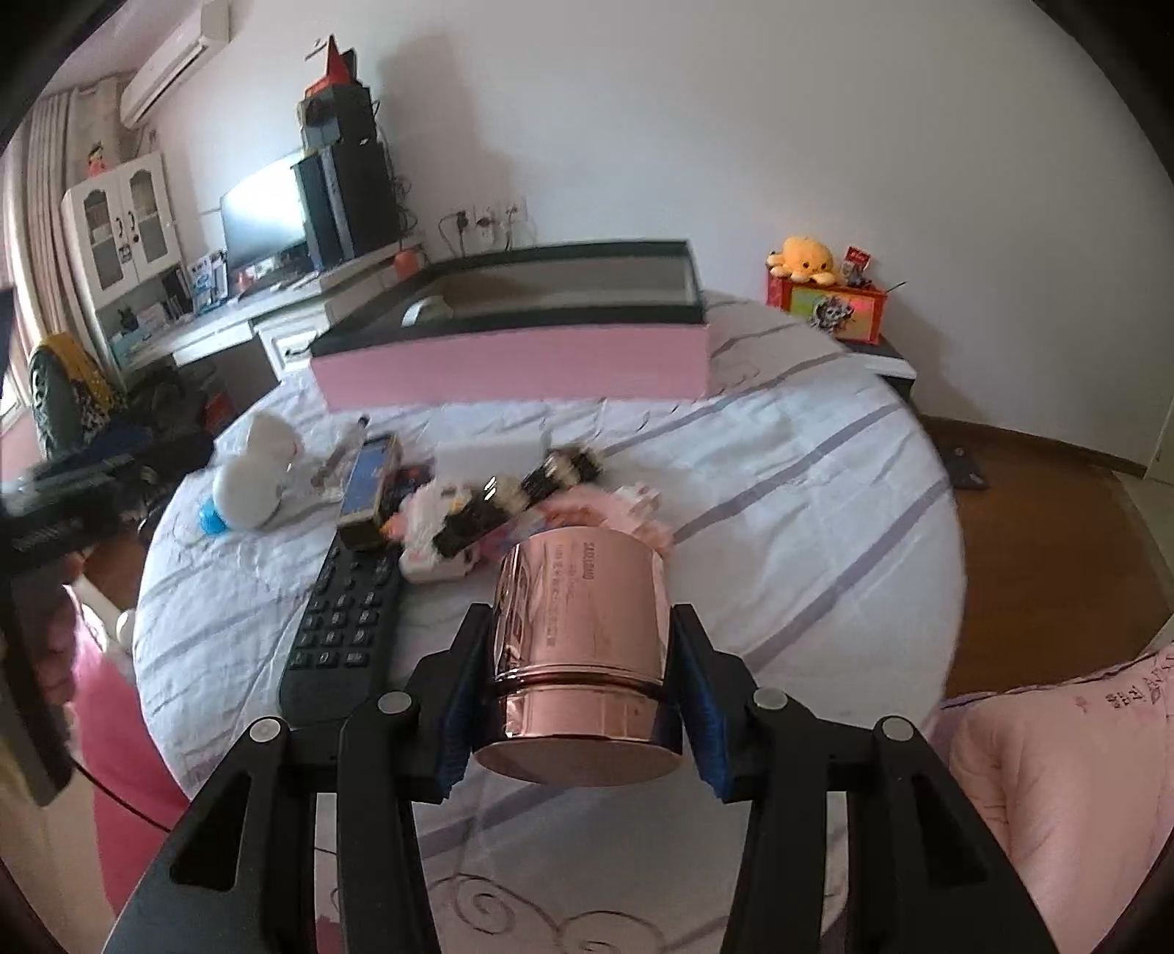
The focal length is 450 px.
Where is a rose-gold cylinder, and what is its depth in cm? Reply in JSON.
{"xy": [580, 637], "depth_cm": 8.8}
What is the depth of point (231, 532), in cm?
21.0
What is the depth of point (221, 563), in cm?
19.0
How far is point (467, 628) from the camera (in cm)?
9.9
